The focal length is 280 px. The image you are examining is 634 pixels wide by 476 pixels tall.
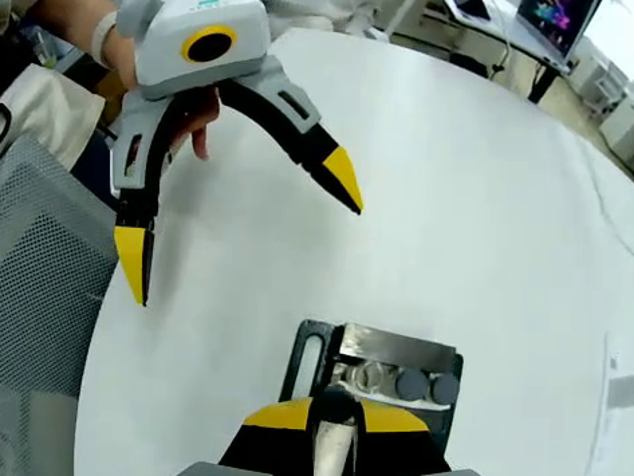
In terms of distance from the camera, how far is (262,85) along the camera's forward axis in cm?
16.5

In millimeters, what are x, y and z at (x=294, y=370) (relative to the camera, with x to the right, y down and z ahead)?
(-17, 96, 191)

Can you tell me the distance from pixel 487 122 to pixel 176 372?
491 mm

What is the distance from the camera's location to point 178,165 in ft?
0.904

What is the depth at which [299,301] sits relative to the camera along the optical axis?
218 mm

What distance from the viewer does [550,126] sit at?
1.273 ft

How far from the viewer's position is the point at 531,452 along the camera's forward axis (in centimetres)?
15.6

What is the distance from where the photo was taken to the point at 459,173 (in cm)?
29.2

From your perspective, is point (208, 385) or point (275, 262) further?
point (275, 262)

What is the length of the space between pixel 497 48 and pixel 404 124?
2.518m

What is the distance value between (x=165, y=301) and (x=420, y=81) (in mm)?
449

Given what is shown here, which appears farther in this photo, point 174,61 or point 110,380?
point 110,380

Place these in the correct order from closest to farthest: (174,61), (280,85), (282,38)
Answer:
(174,61) → (280,85) → (282,38)

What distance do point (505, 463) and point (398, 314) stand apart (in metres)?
0.188

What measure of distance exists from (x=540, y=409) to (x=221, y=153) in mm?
426

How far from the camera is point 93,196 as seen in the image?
8.05 inches

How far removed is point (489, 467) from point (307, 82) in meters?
0.489

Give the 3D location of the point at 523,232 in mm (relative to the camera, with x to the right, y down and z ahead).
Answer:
(235, -12, 264)

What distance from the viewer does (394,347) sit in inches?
6.46

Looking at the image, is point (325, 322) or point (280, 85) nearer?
point (280, 85)

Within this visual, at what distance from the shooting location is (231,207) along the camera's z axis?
0.254m

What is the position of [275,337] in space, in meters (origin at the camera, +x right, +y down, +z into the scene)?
(-0.032, 0.075, 0.205)

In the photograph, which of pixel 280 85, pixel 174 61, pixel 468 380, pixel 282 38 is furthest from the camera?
pixel 282 38
